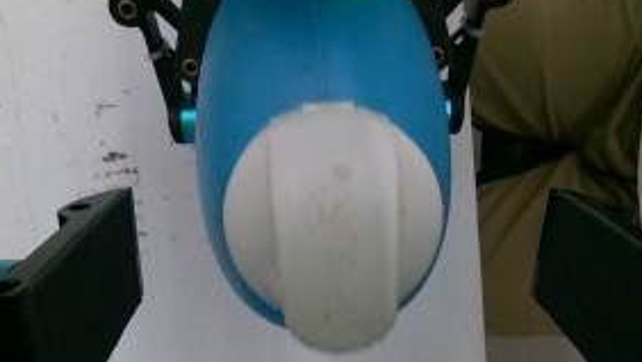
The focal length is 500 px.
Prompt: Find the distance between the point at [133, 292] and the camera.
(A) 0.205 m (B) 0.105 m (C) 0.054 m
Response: B

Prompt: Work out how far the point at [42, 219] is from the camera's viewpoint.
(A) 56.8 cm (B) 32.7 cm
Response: B

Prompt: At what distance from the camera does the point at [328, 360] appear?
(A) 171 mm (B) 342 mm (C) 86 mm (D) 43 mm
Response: B

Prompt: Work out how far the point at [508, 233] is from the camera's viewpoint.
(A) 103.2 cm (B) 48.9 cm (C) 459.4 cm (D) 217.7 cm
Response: B

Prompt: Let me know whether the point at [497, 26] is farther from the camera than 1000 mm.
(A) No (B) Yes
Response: A

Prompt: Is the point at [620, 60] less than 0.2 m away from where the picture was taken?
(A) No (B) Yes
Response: A

